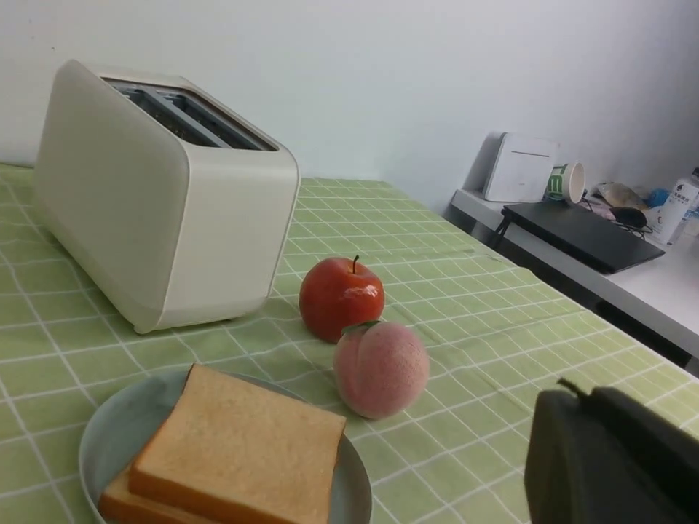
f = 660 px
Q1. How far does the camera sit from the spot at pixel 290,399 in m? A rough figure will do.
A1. 0.47

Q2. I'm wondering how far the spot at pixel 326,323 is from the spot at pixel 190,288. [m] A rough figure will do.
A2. 0.14

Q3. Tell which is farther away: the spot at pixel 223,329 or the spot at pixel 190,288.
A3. spot at pixel 223,329

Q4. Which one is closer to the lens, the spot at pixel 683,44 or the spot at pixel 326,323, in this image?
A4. spot at pixel 326,323

